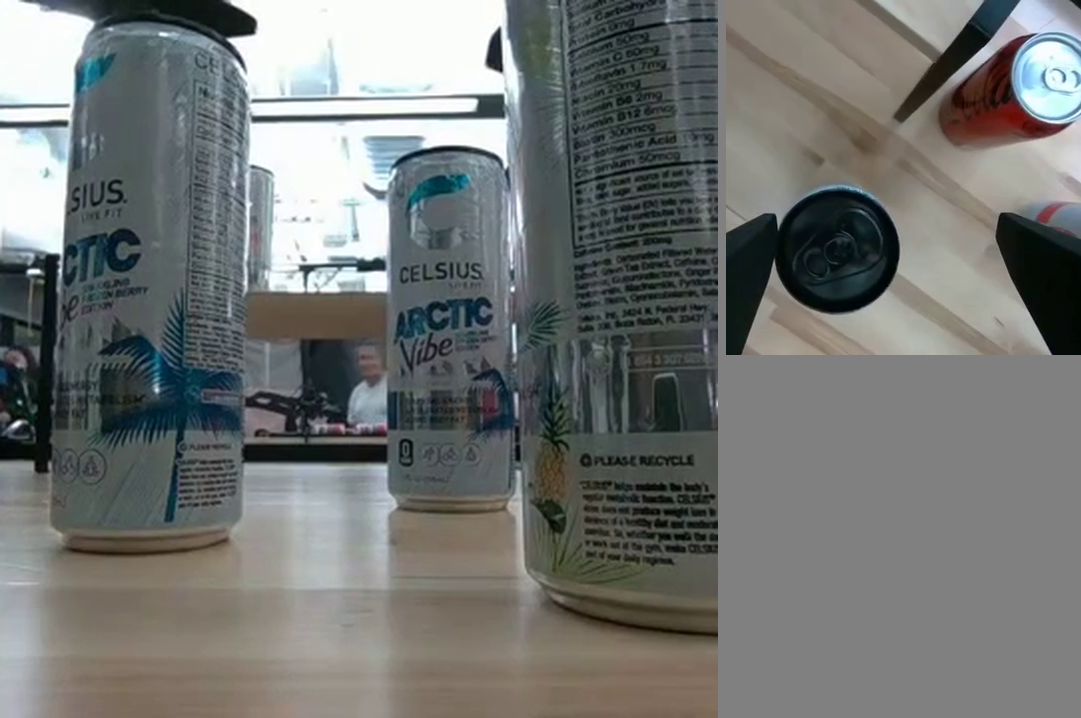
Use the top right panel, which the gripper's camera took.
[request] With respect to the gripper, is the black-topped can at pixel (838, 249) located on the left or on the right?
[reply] left
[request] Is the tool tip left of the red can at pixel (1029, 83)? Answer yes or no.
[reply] yes
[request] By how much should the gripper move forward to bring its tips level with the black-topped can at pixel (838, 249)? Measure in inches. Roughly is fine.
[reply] around 1 inch
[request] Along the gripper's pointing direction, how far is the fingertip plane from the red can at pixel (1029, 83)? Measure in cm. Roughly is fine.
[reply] around 9 centimetres
